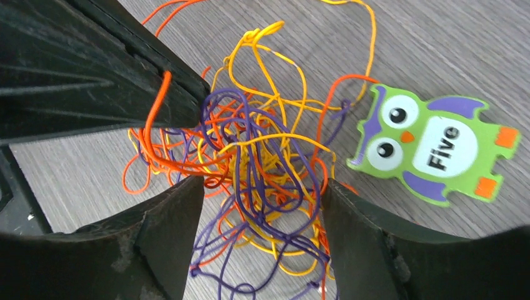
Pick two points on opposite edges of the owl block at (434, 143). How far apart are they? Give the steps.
Real size ~ 5.2 cm
Endpoints: (417, 196), (451, 95)
Size in pixels = sqrt((451 - 417)**2 + (196 - 95)**2) = 107 px
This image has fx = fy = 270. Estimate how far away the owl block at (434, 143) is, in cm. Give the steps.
Depth = focal length * real size / size in pixels = 270 * 5.2 / 107 = 13.1 cm
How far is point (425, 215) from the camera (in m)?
0.150
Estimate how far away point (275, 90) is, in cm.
17.8
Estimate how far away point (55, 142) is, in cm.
26.1
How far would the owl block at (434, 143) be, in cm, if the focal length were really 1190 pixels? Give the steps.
Depth = focal length * real size / size in pixels = 1190 * 5.2 / 107 = 57.8 cm
